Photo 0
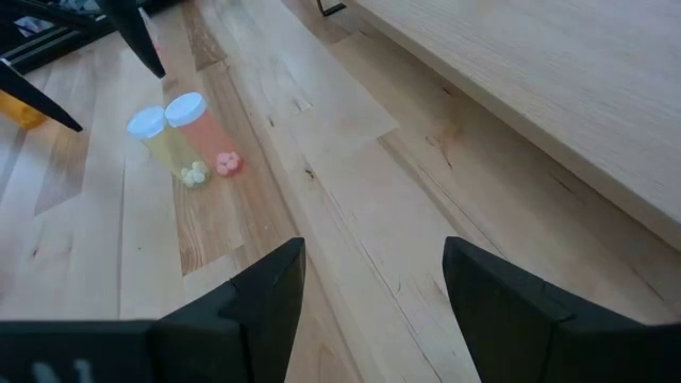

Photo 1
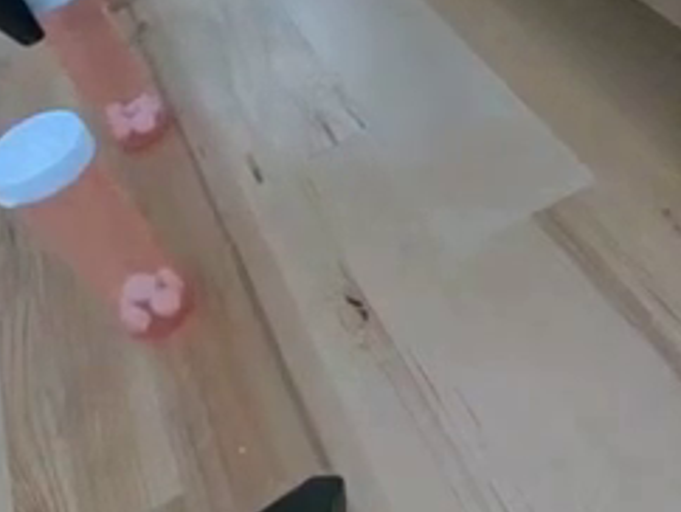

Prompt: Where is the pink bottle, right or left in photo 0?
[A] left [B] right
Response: A

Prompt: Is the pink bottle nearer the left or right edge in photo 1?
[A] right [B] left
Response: B

